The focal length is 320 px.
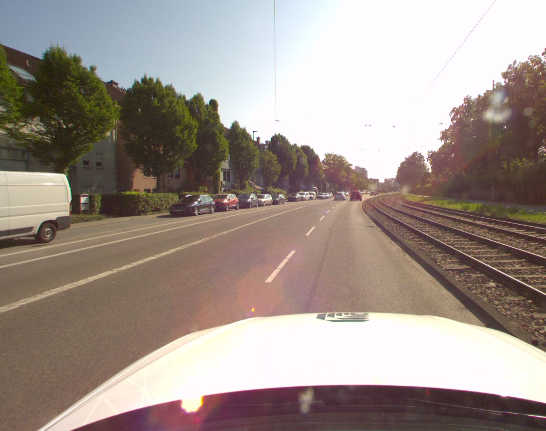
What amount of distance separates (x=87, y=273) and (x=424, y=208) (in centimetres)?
2373

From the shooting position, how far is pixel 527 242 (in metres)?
7.86

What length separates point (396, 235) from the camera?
9.71 meters

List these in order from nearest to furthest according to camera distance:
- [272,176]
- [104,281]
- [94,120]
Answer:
[104,281]
[94,120]
[272,176]

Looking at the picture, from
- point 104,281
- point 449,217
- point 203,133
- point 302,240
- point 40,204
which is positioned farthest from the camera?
point 203,133

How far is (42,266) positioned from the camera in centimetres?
834

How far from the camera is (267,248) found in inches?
352

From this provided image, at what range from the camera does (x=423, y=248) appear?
306 inches

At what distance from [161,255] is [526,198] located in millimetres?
27411

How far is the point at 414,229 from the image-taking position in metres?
11.6

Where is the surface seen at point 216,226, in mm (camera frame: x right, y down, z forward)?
(-2381, 462, 15537)

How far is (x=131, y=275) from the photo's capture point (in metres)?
6.71

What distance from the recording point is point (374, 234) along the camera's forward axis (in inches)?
424

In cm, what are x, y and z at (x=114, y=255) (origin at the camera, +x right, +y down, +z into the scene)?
(-387, 97, 928)

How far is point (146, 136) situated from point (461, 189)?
4021 cm

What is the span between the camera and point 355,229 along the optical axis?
12.7 metres

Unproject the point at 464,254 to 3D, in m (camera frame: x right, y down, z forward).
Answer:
(4.32, 0.90, 6.59)

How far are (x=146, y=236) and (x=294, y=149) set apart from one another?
171 feet

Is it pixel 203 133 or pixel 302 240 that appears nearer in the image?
pixel 302 240

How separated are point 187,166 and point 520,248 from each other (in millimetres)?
37639

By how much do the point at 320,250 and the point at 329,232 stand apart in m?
3.43

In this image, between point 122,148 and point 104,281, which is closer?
point 104,281

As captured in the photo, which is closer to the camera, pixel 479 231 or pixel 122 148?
pixel 479 231
